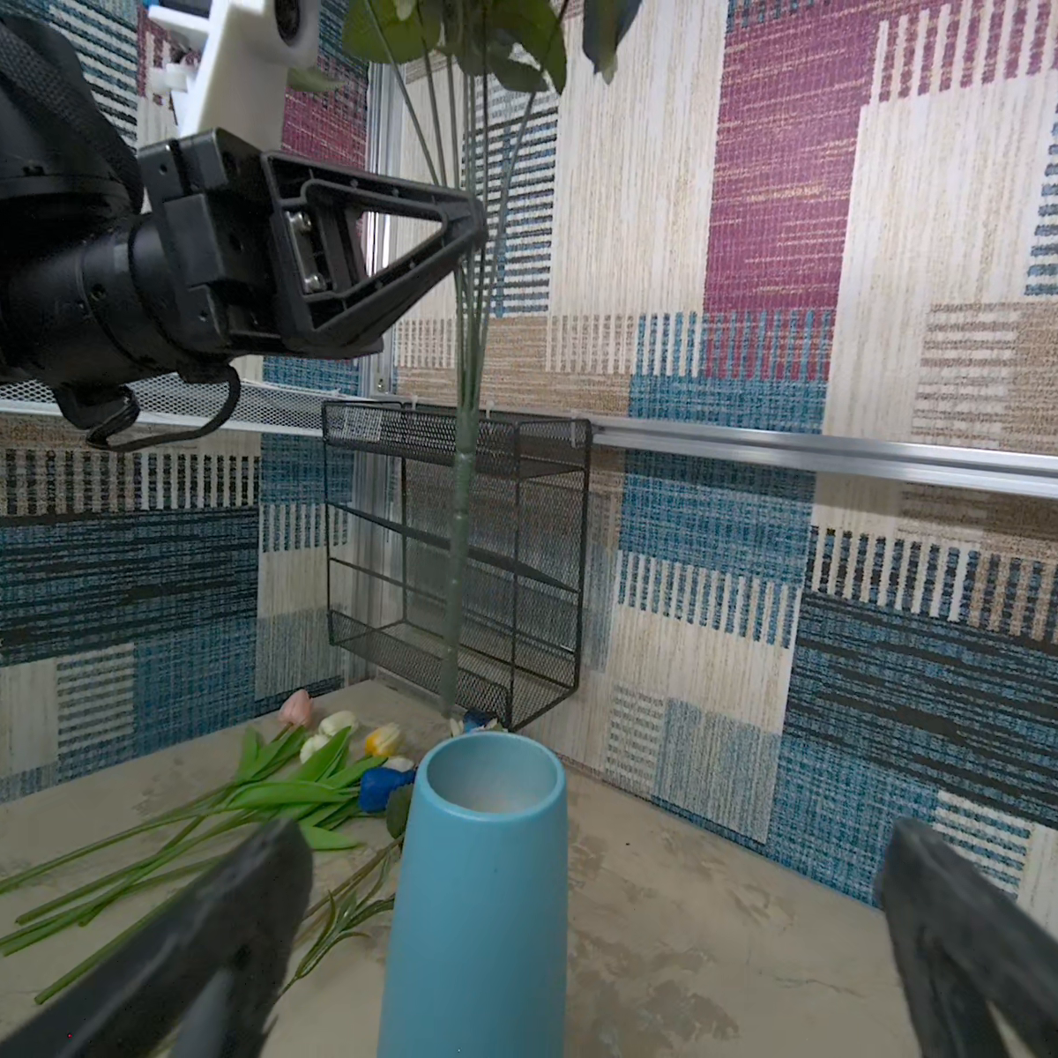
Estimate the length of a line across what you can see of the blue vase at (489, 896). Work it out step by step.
Real size ≈ 7.6 cm
Edges: (397, 892), (566, 900)
Size in pixels = √((566 - 397)² + (900 - 892)²) = 169 px
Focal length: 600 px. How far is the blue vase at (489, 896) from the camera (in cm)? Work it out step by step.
Depth = focal length · real size / size in pixels = 600 · 7.6 / 169 = 27.0 cm
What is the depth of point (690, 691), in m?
0.664
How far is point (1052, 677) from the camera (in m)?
0.489
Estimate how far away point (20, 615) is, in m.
0.605
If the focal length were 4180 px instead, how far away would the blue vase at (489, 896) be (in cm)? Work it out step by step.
Depth = focal length · real size / size in pixels = 4180 · 7.6 / 169 = 188.0 cm
